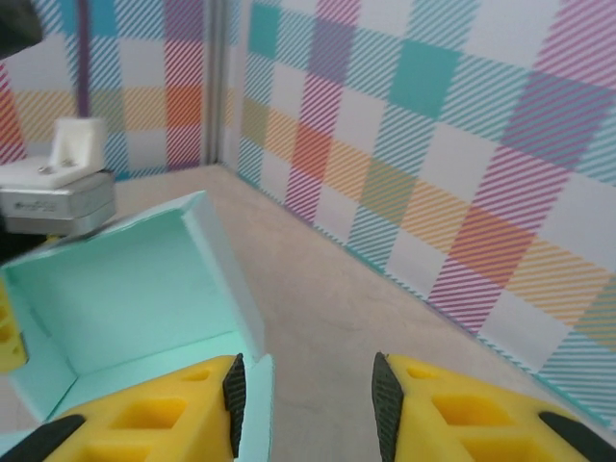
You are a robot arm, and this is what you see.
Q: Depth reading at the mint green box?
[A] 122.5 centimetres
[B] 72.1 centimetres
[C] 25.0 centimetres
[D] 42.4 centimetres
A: [C] 25.0 centimetres
